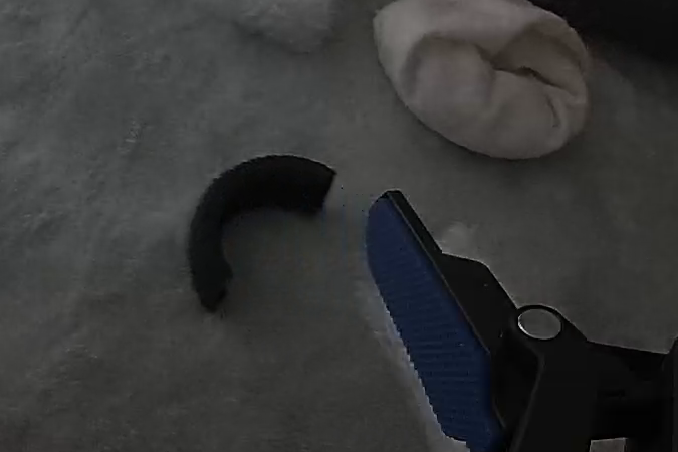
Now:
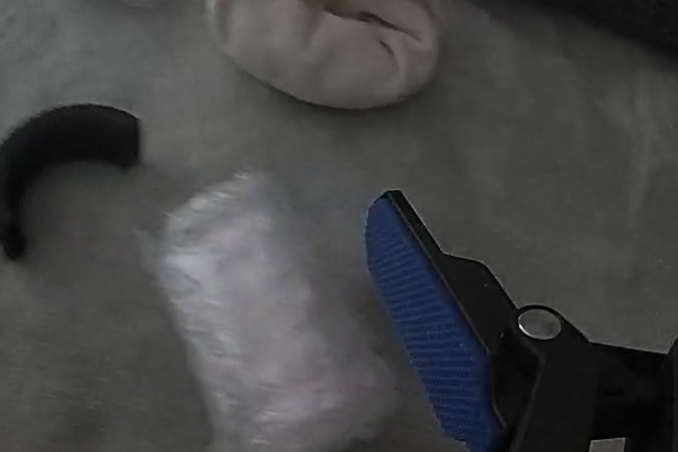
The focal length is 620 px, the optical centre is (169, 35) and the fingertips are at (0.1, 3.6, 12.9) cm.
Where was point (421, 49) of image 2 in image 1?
[576, 104]
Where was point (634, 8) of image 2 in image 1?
out of view
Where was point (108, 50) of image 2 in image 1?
[275, 94]
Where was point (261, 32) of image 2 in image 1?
[448, 89]
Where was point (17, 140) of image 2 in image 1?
[215, 191]
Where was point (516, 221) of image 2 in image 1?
[647, 260]
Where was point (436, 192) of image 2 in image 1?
[585, 234]
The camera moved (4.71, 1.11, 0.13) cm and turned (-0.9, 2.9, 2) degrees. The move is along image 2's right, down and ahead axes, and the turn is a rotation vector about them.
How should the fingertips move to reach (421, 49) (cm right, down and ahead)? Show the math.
In image 1: (576, 104)
Lens distortion: too large to triangulate
Estimated depth ≈ 16.8 cm
Right of the camera ≈ 7.2 cm
Down from the camera ≈ 0.4 cm
From the fingertips = (right, down, depth) - fingertips = (7.2, 0.4, 16.8) - (0.1, 3.6, 12.9) = (7.1, -3.2, 3.9) cm
Is that point where the fingertips would close? no
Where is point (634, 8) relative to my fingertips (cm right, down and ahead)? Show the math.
In image 1: out of view, so can't triangulate
Estimated depth ≈ 17.7 cm
Right of the camera ≈ 16.8 cm
Down from the camera ≈ -1.0 cm
From the fingertips = (right, down, depth) - fingertips = (16.8, -1.0, 17.7) - (0.1, 3.6, 12.9) = (16.7, -4.6, 4.8) cm
Is that point where the fingertips would close? no
